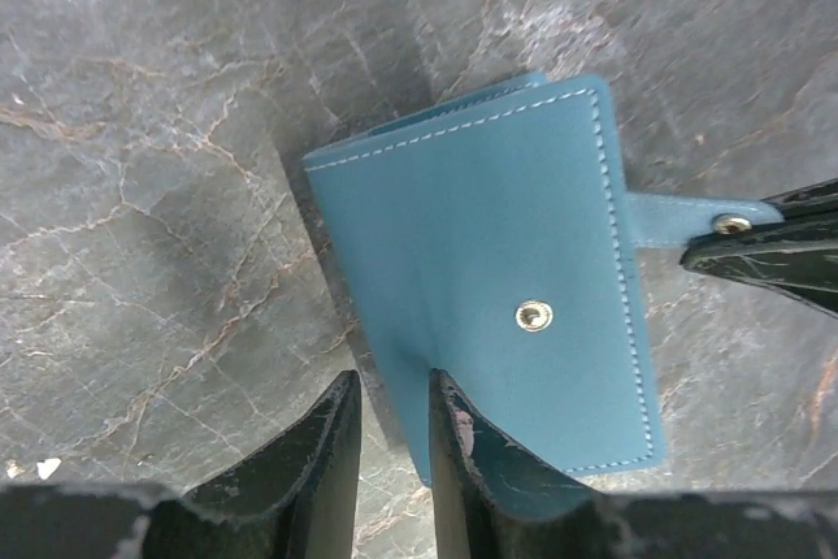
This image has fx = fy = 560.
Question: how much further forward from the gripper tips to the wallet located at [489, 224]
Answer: About 2.1 cm

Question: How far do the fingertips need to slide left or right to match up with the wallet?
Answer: Right by 2.3 cm

